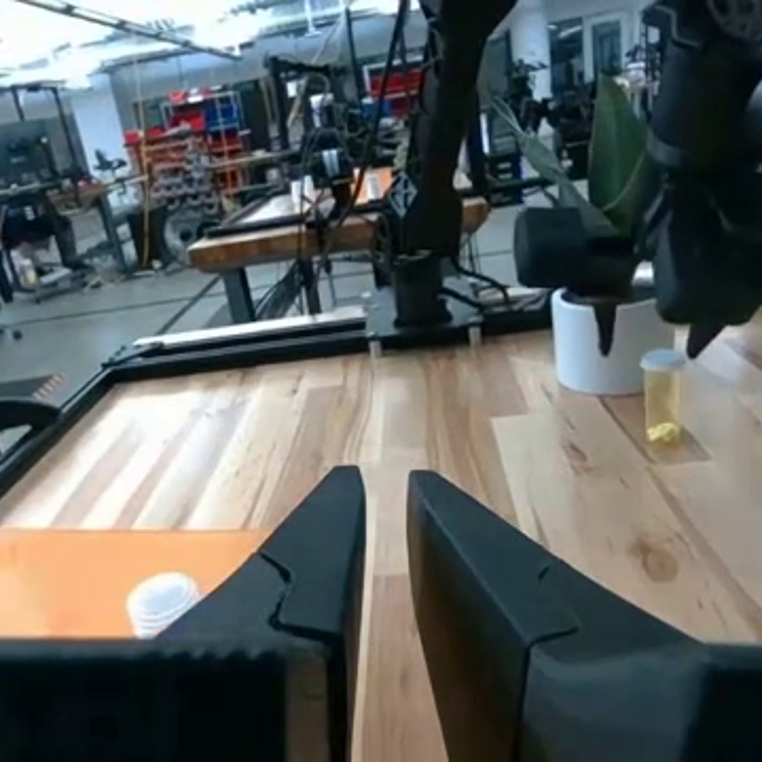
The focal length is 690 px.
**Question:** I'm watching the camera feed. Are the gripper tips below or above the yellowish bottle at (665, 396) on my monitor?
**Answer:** Below.

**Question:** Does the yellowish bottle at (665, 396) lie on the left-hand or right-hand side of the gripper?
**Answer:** right

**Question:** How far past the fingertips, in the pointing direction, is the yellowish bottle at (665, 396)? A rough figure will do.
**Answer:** About 0.34 m.

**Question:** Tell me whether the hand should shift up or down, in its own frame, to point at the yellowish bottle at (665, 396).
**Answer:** Down.

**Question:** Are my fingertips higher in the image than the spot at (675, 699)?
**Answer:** Yes.

